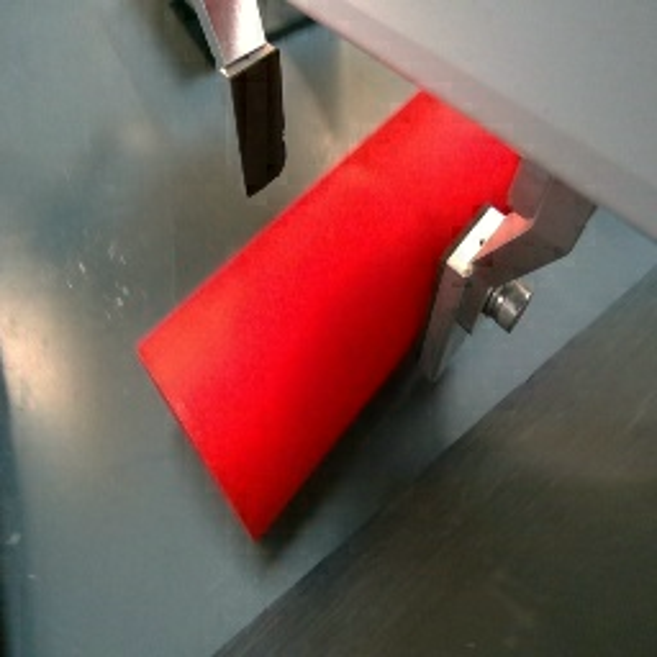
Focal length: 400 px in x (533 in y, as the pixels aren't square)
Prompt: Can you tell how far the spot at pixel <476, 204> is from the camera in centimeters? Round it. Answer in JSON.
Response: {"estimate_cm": 14}

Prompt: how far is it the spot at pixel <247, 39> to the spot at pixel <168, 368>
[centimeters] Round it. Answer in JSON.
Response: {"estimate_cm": 10}

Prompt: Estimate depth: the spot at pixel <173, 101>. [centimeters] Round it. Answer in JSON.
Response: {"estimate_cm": 22}

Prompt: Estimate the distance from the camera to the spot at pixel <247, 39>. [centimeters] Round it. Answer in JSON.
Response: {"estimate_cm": 15}

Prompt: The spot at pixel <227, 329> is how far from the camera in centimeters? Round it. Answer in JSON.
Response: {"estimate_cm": 11}

